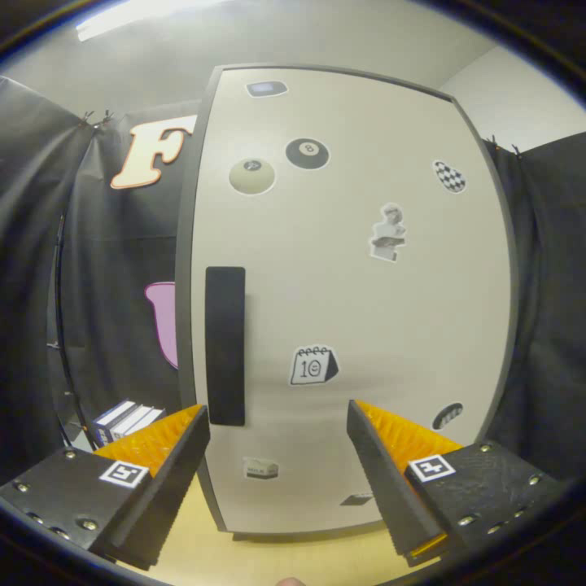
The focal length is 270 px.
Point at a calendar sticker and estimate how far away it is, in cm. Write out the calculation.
Location: (315, 365)
Opposite edges: (292, 365), (337, 362)
Size in pixels = √((337 − 292)² + (365 − 362)²) = 45 px
Actual size ≈ 3.8 cm
Distance from the camera = focal length × actual size / size in pixels = 270 × 3.8 / 45 = 22.8 cm
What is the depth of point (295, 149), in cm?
20.1
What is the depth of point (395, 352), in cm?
22.0
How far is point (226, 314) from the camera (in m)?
0.199
